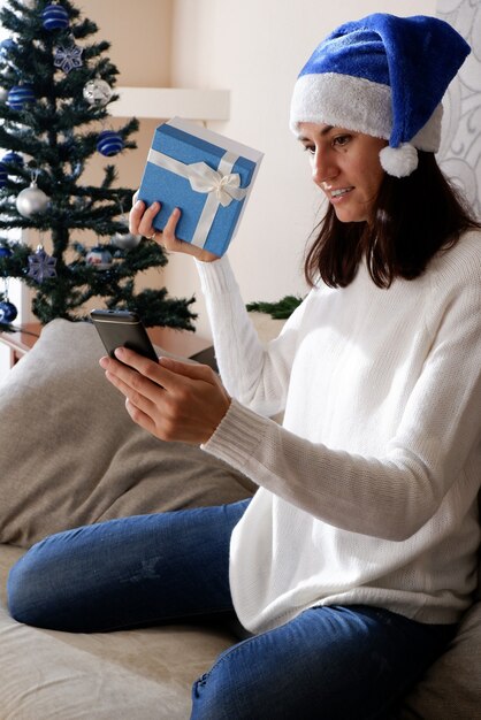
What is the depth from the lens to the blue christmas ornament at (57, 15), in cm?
252.9
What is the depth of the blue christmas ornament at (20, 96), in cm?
257.6
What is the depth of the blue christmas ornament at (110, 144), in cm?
261.3
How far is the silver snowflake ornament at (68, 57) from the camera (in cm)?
256.1
